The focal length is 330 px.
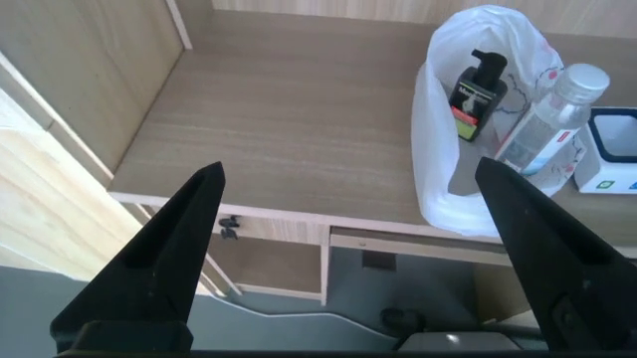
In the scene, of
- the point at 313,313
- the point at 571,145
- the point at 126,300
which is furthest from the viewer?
the point at 313,313

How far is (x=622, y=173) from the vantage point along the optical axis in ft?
1.37

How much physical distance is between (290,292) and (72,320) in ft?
3.21

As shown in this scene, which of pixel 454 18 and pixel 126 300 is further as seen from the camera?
pixel 454 18

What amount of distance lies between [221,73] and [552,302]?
0.59m

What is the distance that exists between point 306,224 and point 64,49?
0.36 metres

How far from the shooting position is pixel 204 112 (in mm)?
529

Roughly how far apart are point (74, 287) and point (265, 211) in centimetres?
103.5

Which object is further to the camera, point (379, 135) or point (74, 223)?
point (74, 223)

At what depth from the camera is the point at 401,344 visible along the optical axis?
99.0 cm

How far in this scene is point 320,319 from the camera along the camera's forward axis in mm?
1033

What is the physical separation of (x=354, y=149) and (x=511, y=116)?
259 millimetres

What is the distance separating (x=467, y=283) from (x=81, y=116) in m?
1.12

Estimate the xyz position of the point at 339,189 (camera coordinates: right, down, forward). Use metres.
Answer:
(0.035, 0.007, 0.452)

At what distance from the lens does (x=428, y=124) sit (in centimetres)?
39.7

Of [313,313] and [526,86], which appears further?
[313,313]

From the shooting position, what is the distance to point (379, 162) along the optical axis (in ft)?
1.57

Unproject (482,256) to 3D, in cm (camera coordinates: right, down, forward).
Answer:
(27.1, 11.5, 52.4)

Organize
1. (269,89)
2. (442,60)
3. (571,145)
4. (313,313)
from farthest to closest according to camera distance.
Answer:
(313,313), (269,89), (442,60), (571,145)

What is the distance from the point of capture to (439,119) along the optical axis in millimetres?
373

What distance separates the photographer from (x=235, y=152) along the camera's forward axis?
1.595ft

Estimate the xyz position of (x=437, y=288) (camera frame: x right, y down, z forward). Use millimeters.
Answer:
(407, 344, 1076)

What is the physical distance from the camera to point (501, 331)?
1007mm
